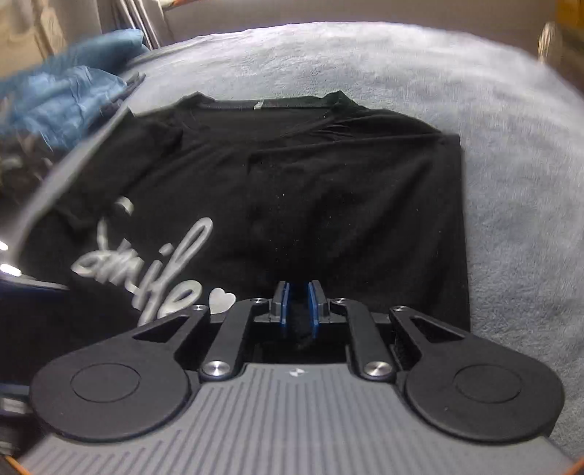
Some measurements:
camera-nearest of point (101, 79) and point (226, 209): point (226, 209)
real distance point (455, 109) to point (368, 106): 10.6 centimetres
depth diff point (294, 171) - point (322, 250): 4.9 centimetres
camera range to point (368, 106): 27.7 centimetres
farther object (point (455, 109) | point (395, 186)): point (455, 109)
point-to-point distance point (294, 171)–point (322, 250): 8.0 centimetres
